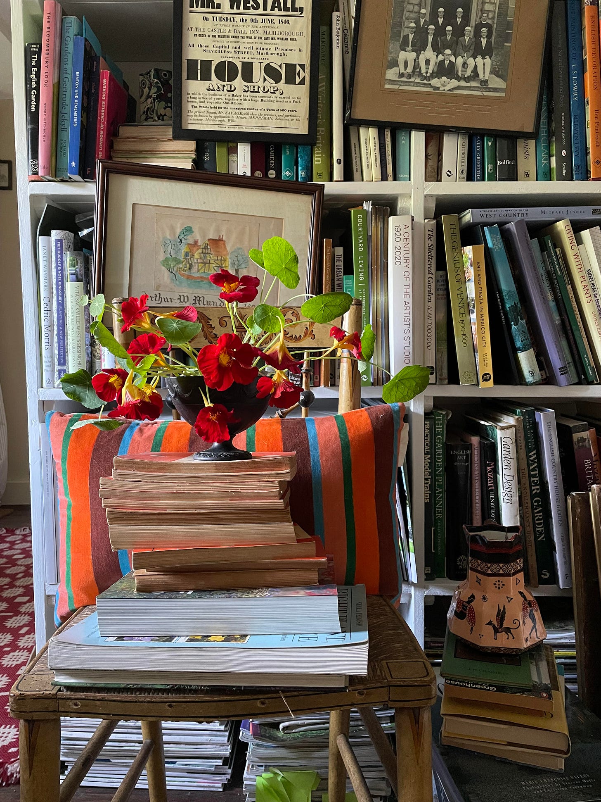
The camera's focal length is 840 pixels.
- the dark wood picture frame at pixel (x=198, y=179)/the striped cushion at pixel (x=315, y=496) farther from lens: dark wood picture frame
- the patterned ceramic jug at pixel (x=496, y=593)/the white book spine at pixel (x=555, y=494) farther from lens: white book spine
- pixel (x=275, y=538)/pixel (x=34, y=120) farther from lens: pixel (x=34, y=120)
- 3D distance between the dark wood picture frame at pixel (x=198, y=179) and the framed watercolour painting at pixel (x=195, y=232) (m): 0.08
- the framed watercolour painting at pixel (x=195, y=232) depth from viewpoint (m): 1.36
